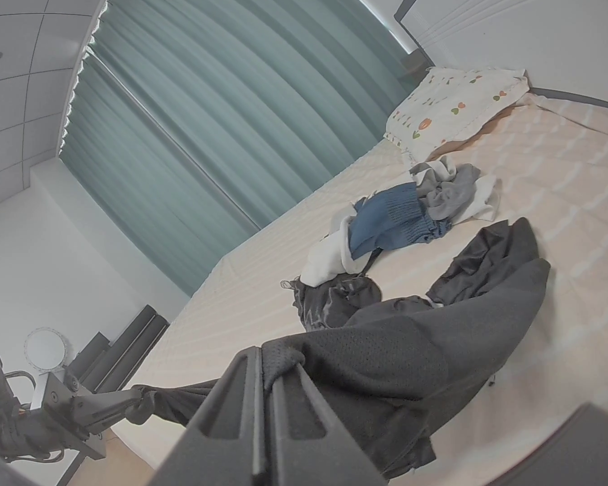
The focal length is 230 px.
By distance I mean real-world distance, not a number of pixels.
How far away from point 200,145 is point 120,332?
2387mm

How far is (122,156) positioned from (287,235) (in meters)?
2.054

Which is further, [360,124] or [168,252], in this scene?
[168,252]

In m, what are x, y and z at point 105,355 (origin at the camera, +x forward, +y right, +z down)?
(1.756, -1.999, 1.242)

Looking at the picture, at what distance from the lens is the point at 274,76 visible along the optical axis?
133.9cm

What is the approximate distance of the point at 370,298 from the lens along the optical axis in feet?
1.447

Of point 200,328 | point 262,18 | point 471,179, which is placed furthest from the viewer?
point 262,18

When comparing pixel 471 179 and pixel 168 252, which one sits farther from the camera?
pixel 168 252

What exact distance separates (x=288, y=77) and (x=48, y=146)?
3057 mm

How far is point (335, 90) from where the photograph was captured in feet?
4.456

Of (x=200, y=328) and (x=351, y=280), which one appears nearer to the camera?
(x=351, y=280)

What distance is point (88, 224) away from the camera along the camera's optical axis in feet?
6.804

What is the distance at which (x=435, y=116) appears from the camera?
24.08 inches

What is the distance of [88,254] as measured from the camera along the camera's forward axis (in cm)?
209.9

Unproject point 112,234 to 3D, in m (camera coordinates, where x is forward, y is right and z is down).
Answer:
(2.305, -2.369, -0.077)

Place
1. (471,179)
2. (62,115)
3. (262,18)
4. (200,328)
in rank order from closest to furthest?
(471,179) → (200,328) → (262,18) → (62,115)

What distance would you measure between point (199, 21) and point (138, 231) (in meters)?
2.336

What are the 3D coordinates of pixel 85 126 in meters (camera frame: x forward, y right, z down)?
(1.660, -2.335, -1.281)

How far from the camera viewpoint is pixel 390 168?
2.721 feet

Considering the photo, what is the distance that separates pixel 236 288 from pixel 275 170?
3.363 ft

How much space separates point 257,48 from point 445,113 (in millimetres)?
1326

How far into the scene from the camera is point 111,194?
2.129 metres

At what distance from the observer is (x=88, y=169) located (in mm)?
1978
